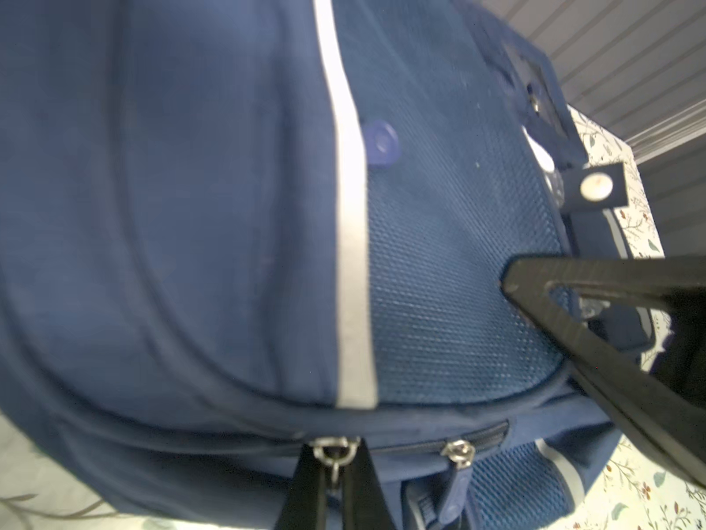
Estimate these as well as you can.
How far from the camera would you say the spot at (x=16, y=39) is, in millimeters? Around 66 mm.
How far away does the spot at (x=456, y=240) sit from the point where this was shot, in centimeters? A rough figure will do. Around 12 cm.
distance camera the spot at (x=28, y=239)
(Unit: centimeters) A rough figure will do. Around 6 cm.
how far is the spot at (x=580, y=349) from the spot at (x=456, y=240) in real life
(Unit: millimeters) Around 54 mm.
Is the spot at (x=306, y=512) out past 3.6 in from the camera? No.
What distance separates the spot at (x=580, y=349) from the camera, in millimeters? Around 108 mm.
